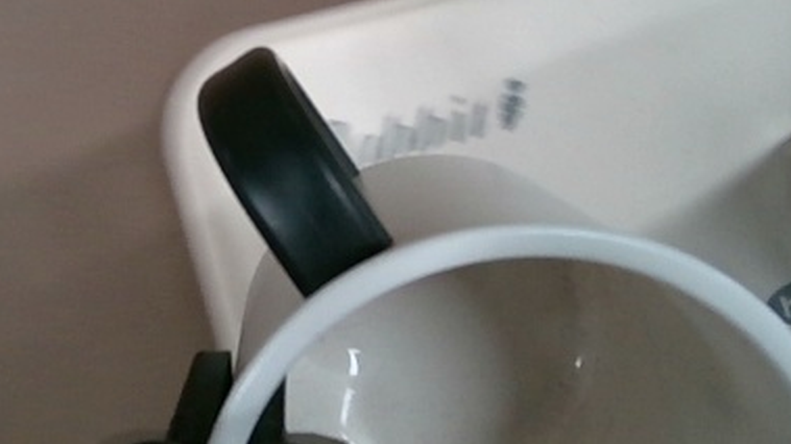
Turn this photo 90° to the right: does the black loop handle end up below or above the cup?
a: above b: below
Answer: a: above
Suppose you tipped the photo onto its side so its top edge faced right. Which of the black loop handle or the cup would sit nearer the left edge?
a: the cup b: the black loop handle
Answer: a: the cup
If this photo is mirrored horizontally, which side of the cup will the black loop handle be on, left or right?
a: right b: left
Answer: a: right
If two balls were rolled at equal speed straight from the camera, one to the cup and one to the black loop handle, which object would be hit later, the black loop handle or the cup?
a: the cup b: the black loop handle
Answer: a: the cup
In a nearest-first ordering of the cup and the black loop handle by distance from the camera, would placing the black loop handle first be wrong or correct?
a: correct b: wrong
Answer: a: correct
